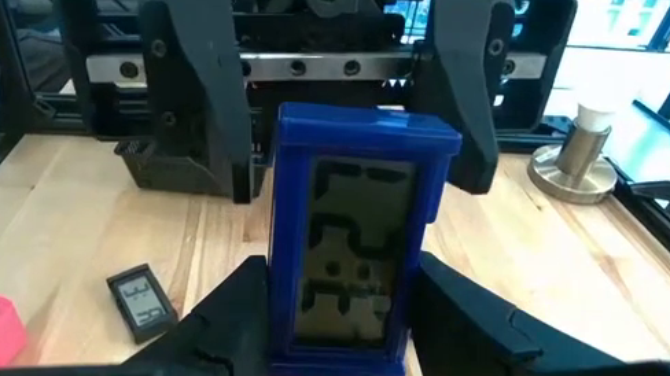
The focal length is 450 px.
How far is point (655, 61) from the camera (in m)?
3.448
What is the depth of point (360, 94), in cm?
17.6
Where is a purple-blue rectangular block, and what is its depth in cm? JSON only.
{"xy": [364, 158], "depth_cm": 8.0}
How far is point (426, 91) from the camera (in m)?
0.145
